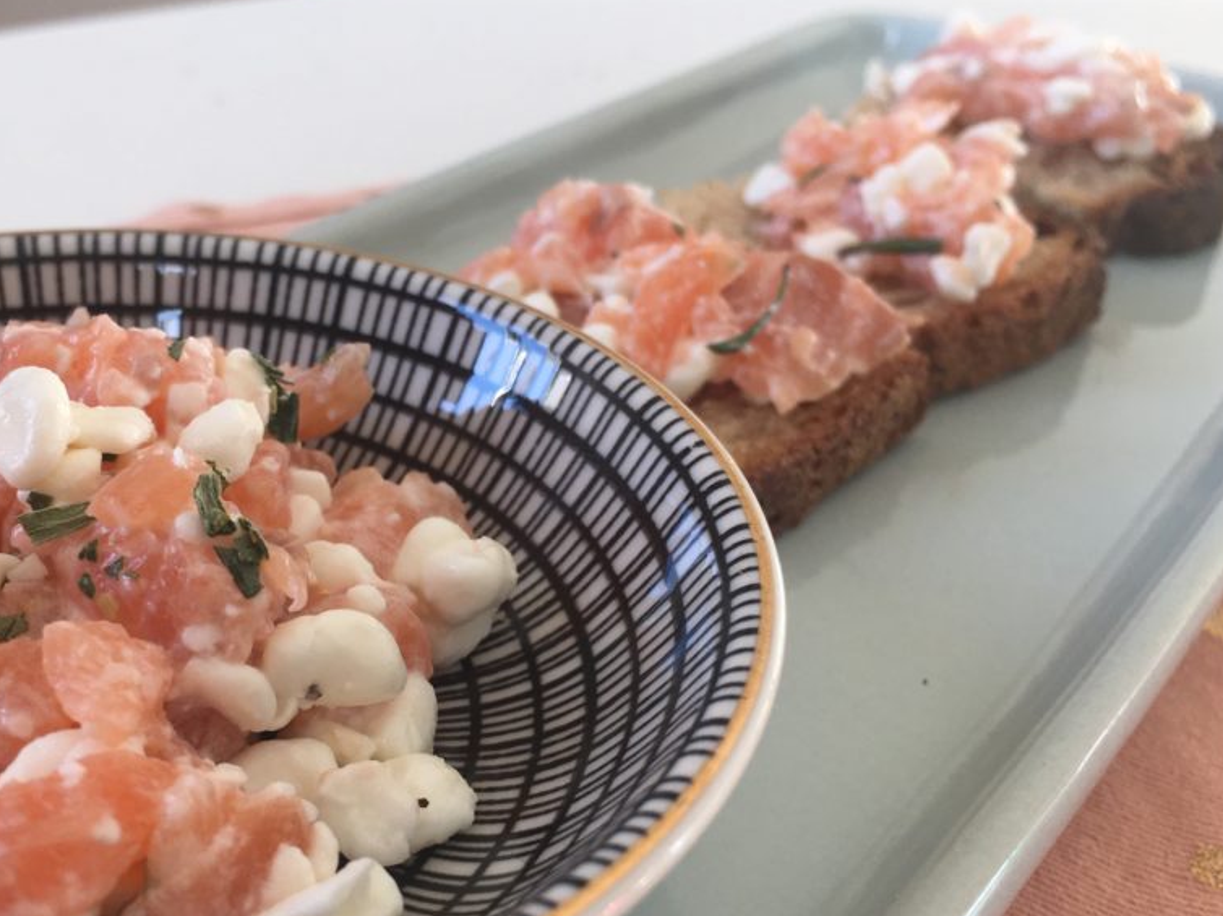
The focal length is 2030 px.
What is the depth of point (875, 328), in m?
0.283
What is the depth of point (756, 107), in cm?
37.7
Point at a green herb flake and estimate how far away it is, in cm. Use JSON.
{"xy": [894, 245], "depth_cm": 30.2}
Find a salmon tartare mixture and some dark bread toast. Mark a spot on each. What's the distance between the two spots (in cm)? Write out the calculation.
Salmon tartare mixture: pixel (693, 295), depth ~ 27.5 cm
Dark bread toast: pixel (952, 321), depth ~ 29.3 cm
Gap in the image plane ~ 4.0 cm
Depth gap = 29.3 - 27.5 = 1.8 cm
Total distance = sqrt(gap in the image plane**2 + depth gap**2) = sqrt(4.0**2 + 1.8**2) = 4.4 cm
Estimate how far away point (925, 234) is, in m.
0.305
